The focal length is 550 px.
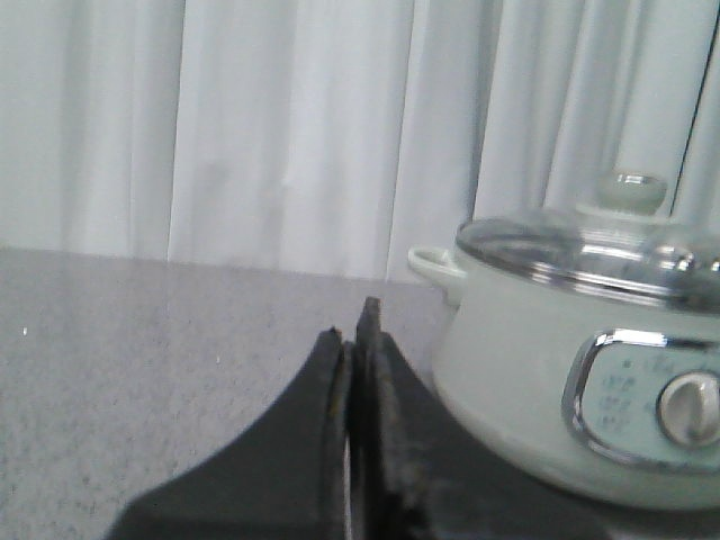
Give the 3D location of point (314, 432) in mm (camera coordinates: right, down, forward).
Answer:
(-7, 26, 78)

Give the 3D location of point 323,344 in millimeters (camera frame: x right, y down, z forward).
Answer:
(-8, 22, 121)

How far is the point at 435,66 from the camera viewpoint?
2.427ft

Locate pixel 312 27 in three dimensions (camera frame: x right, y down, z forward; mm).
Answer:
(-64, -287, 731)

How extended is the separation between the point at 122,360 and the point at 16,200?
0.429 meters

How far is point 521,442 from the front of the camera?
0.343 m

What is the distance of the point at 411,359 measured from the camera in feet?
1.757

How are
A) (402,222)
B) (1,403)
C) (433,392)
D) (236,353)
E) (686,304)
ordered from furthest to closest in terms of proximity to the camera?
(402,222) → (236,353) → (433,392) → (1,403) → (686,304)

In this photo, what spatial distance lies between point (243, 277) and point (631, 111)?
582 millimetres

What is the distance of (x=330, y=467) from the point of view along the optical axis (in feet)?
0.251

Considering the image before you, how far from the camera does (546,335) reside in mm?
328

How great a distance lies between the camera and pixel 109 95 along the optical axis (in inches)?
28.97

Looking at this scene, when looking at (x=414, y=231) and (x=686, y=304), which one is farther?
(x=414, y=231)

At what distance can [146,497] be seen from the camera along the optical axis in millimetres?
57

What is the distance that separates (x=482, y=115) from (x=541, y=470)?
540 mm

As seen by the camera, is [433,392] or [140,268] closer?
[433,392]

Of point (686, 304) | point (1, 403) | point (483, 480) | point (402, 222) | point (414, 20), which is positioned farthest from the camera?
point (402, 222)

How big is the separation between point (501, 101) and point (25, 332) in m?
0.616

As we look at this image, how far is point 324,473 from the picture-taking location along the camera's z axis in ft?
0.229

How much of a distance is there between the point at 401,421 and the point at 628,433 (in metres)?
0.276

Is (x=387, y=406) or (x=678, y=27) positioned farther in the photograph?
(x=678, y=27)

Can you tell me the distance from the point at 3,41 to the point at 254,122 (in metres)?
0.330

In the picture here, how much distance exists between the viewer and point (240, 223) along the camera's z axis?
786 millimetres
